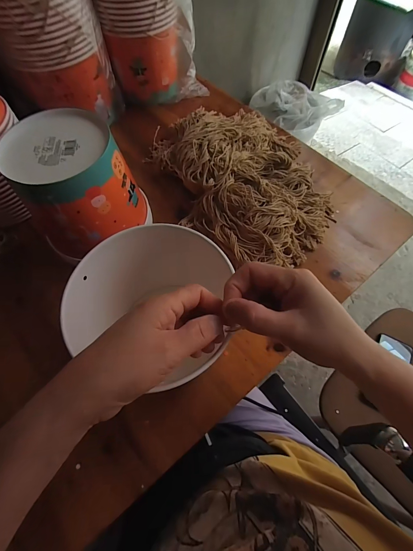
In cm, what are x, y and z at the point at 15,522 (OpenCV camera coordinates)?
(-13.1, 17.0, 18.2)

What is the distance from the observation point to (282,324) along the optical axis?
7.66 inches

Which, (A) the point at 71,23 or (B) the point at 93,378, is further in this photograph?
(A) the point at 71,23

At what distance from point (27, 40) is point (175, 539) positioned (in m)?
0.663

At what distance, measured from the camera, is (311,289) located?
198 millimetres

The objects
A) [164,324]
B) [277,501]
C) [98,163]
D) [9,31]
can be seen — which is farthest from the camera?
[9,31]

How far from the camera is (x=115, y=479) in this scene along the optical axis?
0.298 meters

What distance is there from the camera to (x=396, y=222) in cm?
44.0

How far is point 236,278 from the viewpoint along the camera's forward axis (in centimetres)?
21.9

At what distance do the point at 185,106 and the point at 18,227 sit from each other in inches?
16.73

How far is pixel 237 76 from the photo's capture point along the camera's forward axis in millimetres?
1077

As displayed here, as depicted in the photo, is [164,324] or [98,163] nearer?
[164,324]

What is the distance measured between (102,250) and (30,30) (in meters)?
0.364

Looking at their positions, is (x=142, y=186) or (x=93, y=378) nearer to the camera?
(x=93, y=378)

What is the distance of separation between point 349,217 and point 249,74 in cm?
96.0

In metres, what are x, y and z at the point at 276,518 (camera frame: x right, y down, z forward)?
(0.065, 0.223, 0.244)

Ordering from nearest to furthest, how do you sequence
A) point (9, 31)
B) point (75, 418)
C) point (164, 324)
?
point (75, 418) → point (164, 324) → point (9, 31)

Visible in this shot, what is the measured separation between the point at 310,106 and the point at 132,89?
791 millimetres

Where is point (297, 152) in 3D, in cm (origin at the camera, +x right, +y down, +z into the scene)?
(17.5, -23.8, 51.0)

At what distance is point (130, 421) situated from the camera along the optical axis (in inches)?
12.54

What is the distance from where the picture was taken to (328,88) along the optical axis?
6.959ft

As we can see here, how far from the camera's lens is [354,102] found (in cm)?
193.8

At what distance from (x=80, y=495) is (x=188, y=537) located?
12.5 centimetres
